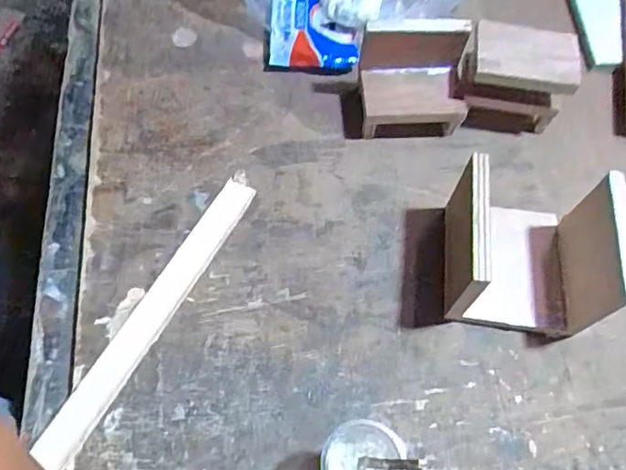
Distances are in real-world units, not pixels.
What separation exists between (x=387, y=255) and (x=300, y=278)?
0.347ft

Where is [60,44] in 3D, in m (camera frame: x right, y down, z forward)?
(-0.792, -0.596, 1.728)

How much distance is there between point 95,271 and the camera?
63.5 cm

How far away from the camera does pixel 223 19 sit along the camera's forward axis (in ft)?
2.653

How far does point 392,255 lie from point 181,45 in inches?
16.89

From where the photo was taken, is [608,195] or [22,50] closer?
[608,195]

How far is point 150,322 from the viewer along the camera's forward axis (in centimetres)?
59.6

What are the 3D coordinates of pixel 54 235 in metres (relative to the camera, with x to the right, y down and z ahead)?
(-0.310, 0.001, 0.662)

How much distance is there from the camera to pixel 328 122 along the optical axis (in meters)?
0.716

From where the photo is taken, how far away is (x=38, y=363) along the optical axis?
1.963 ft

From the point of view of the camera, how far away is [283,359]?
592 millimetres

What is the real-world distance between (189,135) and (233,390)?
1.099 ft

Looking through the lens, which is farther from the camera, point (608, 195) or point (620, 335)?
point (620, 335)

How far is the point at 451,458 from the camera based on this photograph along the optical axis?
0.554 metres

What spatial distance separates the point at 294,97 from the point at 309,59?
6.4 centimetres

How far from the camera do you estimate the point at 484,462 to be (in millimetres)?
552

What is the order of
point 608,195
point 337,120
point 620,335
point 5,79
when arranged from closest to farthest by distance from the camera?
point 608,195 < point 620,335 < point 337,120 < point 5,79

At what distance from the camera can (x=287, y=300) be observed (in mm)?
624

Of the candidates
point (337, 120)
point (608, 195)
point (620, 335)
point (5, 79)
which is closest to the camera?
point (608, 195)

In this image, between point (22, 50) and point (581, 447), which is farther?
point (22, 50)

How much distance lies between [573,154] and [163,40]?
1.868 ft

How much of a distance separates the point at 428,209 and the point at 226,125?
0.284 meters

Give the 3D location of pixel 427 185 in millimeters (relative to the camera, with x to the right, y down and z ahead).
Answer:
(143, -62, 686)
